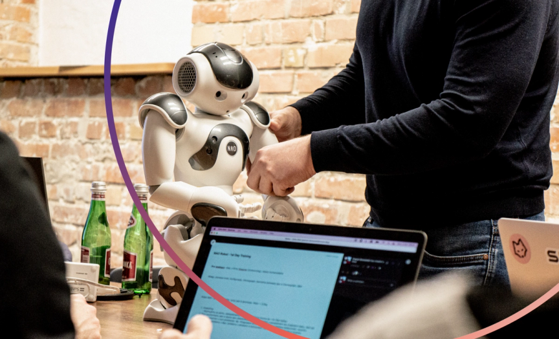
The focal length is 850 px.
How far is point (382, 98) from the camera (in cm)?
159.2
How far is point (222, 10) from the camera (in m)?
2.581
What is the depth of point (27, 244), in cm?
97.5
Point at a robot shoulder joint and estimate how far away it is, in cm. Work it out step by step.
Location: (165, 109)
Edges: (142, 104), (187, 114)
Size in the image = sqrt((187 - 142)**2 + (114 - 104)**2) = 46 px
True size ~ 8.5 cm
Depth = focal length * true size / size in the image = 850 * 8.5 / 46 = 157.1 cm
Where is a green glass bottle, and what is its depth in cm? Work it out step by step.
Location: (138, 250)
Edges: (136, 294), (140, 184)
Size in the image = sqrt((140 - 136)**2 + (294 - 184)**2) = 110 px
True size ~ 23.6 cm
Depth = focal length * true size / size in the image = 850 * 23.6 / 110 = 182.4 cm
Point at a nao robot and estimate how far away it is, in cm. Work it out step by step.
Location: (203, 157)
Edges: (172, 322), (222, 44)
Size in the image = sqrt((222 - 172)**2 + (322 - 44)**2) = 282 px
True size ~ 51.6 cm
Depth = focal length * true size / size in the image = 850 * 51.6 / 282 = 155.5 cm
